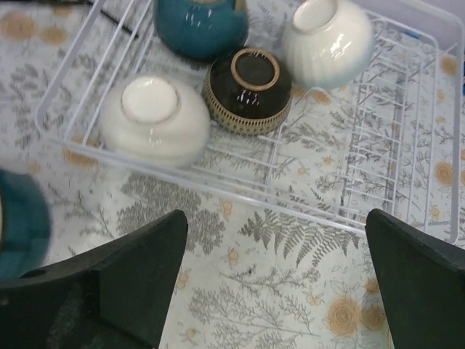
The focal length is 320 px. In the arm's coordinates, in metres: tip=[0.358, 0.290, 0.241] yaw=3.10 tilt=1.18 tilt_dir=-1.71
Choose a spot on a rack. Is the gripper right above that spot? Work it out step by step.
Rack: at (346, 161)
Going straight down, the gripper lands at: (232, 251)
Error right in the picture ≈ 0.153 m
Error up in the picture ≈ 0.125 m
Picture right, in the arm's axes = (cos(yaw), sin(yaw)) = (cos(3.10), sin(3.10)) = (-0.999, 0.042)
Picture up, in the arm's axes = (-sin(yaw), cos(yaw)) = (-0.042, -0.999)
Move = error right × picture right + error up × picture up = 0.153 × (-0.999, 0.042) + 0.125 × (-0.042, -0.999) = (-0.158, -0.118) m
Goal = tip + move = (0.358, 0.290) + (-0.158, -0.118) = (0.200, 0.172) m
Distance to move = √((-0.158)² + (-0.118)²) = 0.197 m
Lined up (within 0.02 m)? 0.197 ≥ 0.02, so no
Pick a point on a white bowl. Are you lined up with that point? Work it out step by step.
White bowl: at (329, 43)
Going straight down, the gripper lands at: (232, 251)
Error right in the picture ≈ 0.088 m
Error up in the picture ≈ 0.220 m
Picture right, in the arm's axes = (cos(yaw), sin(yaw)) = (cos(3.10), sin(3.10)) = (-0.999, 0.042)
Picture up, in the arm's axes = (-sin(yaw), cos(yaw)) = (-0.042, -0.999)
Move = error right × picture right + error up × picture up = 0.088 × (-0.999, 0.042) + 0.220 × (-0.042, -0.999) = (-0.097, -0.216) m
Goal = tip + move = (0.358, 0.290) + (-0.097, -0.216) = (0.261, 0.074) m
Distance to move = √((-0.097)² + (-0.216)²) = 0.237 m
Lined up (within 0.02 m)? 0.237 ≥ 0.02, so no
